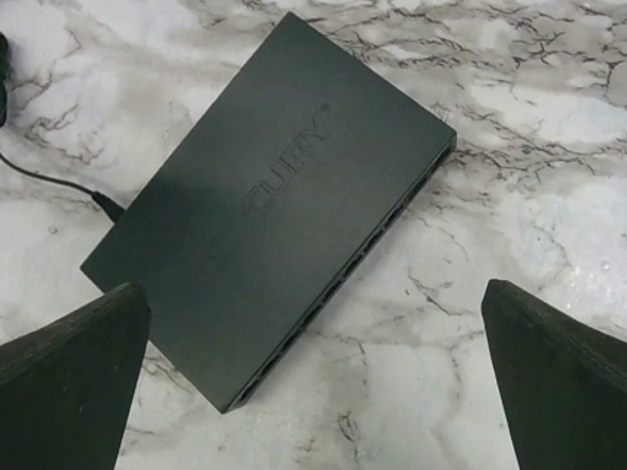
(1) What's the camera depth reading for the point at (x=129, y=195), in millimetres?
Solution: 303
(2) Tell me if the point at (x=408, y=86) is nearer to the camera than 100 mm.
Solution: No
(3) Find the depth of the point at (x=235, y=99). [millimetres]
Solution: 266
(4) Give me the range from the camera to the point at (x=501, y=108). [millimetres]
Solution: 261
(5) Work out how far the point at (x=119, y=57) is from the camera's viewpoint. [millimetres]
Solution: 316
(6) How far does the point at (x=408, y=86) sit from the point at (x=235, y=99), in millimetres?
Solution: 83
